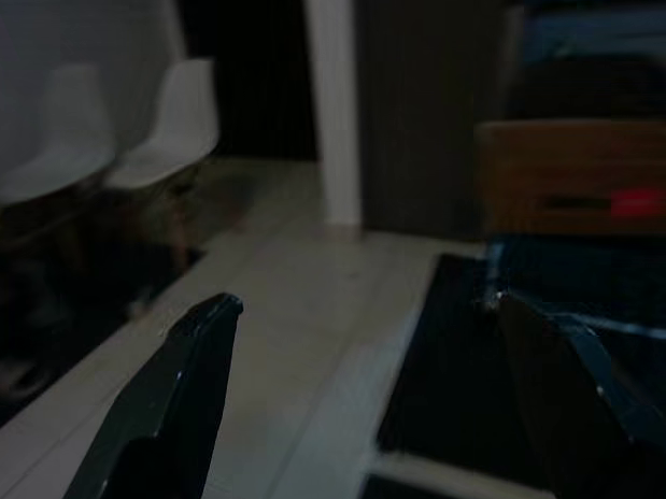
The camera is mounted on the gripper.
[request] Tell me the distance between the camera and pixel (327, 475). Answer in centimeters.
[reply] The camera depth at pixel (327, 475) is 88.0cm.
[request] Estimate how far pixel (196, 370) lies from pixel (635, 197) in the physical scene. Answer in centimeters.
[reply] The vector from pixel (635, 197) to pixel (196, 370) has a length of 99.0cm.
[request] Depth of pixel (196, 370) from the viewer in centimeters?
[reply] The z-distance from the camera to pixel (196, 370) is 7.8cm.
[request] For this image, is the camera closer to pixel (662, 336) or not, when compared with pixel (395, 428)? Yes or no?
[reply] no
